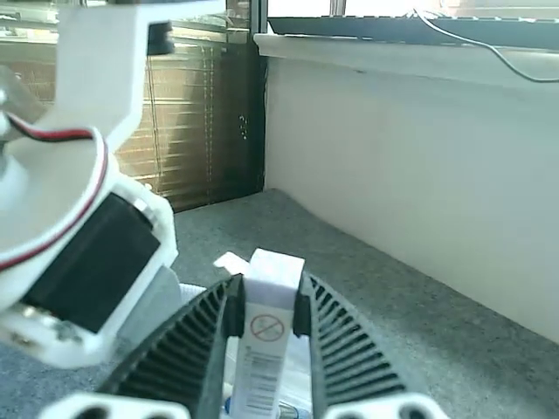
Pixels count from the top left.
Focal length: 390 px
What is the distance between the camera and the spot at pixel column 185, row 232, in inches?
~23.2 inches
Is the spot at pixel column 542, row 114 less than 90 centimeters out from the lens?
yes
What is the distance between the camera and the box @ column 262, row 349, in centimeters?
~13.0 centimeters
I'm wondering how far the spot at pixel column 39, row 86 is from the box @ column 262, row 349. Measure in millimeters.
~559 millimeters
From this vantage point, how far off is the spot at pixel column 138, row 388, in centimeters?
~7.9 centimeters
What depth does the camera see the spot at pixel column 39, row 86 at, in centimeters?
~53.0 centimeters
